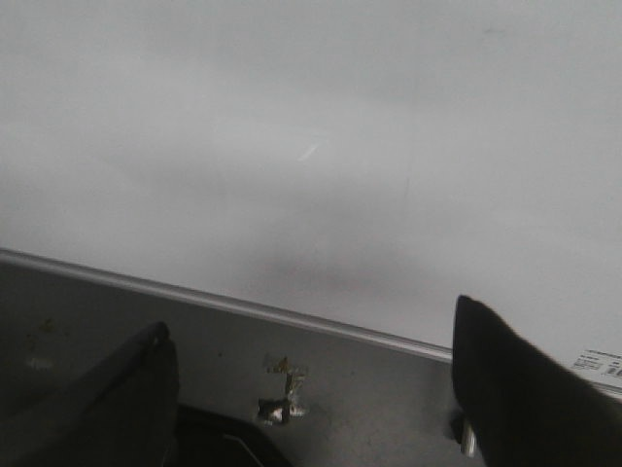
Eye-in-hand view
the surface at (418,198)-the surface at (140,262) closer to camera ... surface at (418,198)
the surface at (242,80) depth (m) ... 0.255
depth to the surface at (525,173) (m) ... 0.260
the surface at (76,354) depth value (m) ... 1.063
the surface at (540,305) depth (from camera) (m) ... 0.328
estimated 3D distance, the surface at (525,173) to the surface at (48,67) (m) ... 0.272
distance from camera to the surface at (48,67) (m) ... 0.274
